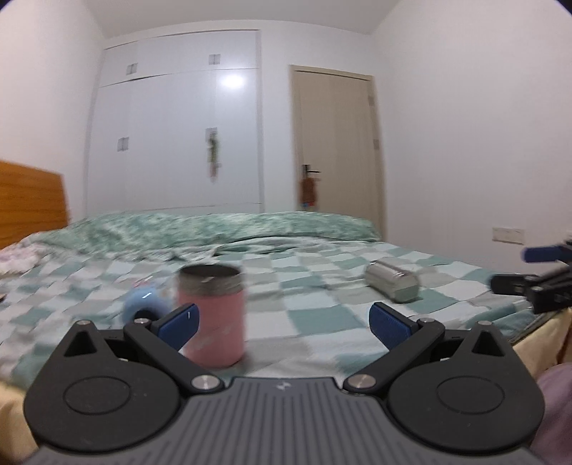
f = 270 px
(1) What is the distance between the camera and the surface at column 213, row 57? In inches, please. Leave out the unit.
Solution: 84.1
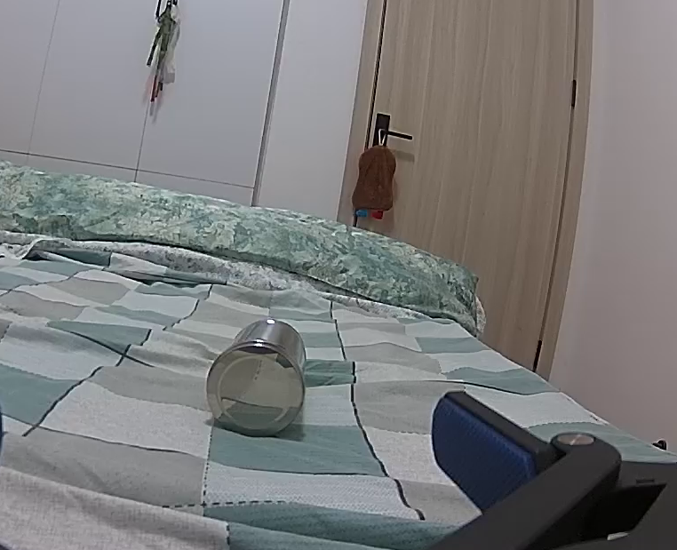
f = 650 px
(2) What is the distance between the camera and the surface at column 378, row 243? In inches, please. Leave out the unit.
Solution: 51.8
